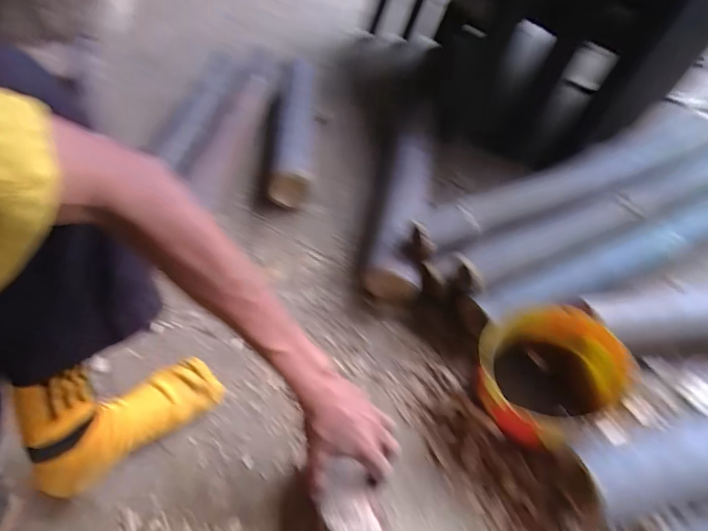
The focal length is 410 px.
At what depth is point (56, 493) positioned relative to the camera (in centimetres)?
45.3

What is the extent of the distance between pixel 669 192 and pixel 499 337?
1.173 feet

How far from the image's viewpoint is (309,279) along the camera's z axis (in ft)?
2.20

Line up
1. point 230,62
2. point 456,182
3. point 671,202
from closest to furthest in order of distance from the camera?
1. point 671,202
2. point 456,182
3. point 230,62

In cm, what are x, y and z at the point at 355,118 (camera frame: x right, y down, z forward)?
(0.4, -36.6, 102.1)

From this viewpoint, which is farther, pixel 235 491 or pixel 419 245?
pixel 419 245

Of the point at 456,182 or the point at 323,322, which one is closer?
the point at 323,322

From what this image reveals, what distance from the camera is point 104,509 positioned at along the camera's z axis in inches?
18.41

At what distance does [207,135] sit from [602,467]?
35.99 inches

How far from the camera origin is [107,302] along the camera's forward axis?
1.212 ft

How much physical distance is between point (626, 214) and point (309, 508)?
58.0cm

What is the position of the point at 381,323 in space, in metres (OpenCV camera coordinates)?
(0.041, 0.087, 0.609)

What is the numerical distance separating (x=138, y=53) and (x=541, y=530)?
150.2 cm

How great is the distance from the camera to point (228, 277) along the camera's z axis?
1.069 feet

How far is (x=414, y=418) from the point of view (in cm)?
52.4

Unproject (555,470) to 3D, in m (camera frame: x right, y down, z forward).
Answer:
(0.222, 0.226, 0.450)

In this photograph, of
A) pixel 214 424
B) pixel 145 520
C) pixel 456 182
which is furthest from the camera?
pixel 456 182

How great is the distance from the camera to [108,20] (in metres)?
1.31

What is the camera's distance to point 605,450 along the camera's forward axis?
0.42 meters

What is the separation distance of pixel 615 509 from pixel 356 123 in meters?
0.90

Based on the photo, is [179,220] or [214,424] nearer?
[179,220]

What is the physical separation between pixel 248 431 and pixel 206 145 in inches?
25.57

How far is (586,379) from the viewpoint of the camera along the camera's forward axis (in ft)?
1.63
